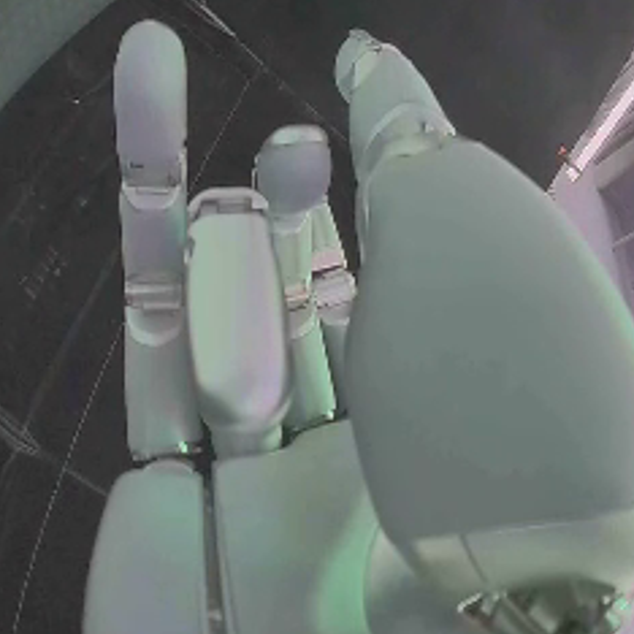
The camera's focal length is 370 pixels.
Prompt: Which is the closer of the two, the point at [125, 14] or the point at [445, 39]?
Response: The point at [125, 14].

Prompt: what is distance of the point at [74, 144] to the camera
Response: 0.663 m.

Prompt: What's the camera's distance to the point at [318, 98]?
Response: 0.938 m.

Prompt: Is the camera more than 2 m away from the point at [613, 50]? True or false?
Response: False.

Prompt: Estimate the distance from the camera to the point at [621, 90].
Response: 1.594 m.

